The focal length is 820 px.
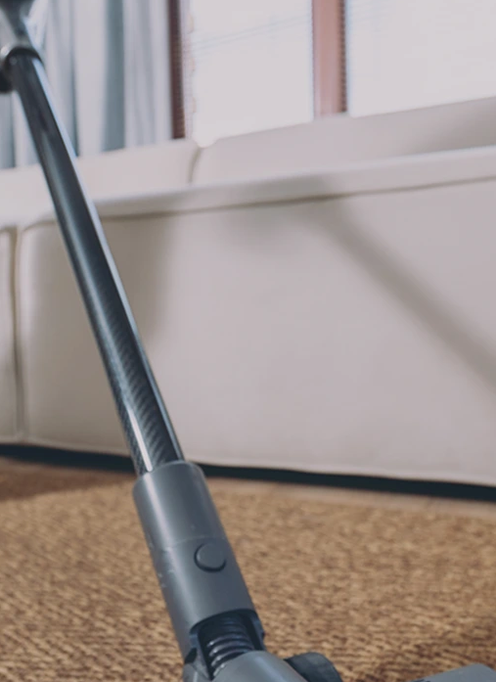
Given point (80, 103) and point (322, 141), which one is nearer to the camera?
point (322, 141)

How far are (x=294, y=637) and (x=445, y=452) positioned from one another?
0.45 m

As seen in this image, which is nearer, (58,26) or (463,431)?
(463,431)

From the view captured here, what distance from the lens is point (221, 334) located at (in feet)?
3.54

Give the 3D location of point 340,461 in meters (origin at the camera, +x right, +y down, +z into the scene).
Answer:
(0.11, 0.15, 1.02)

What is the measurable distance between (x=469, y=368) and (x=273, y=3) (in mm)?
2212

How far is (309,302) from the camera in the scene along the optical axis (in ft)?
3.34

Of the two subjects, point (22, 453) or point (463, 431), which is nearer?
point (463, 431)

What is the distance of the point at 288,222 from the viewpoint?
1.03 meters

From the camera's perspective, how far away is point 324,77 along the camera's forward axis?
2.67m

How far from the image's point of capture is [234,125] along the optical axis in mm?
2917

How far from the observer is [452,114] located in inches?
66.5

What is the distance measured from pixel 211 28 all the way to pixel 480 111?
5.08ft

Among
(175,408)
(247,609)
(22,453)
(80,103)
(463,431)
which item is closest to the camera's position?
(247,609)

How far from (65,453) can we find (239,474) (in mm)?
325

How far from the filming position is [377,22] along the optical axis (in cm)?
263

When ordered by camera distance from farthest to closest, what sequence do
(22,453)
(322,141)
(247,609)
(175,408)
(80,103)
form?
(80,103), (322,141), (22,453), (175,408), (247,609)

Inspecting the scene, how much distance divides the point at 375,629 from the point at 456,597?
0.31ft

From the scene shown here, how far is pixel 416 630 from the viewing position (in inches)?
22.1

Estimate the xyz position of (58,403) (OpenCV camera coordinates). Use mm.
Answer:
(-286, 94, 1235)

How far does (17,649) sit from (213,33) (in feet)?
8.79

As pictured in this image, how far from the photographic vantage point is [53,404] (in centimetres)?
124

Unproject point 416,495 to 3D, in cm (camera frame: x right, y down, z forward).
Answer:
(21, 19, 103)
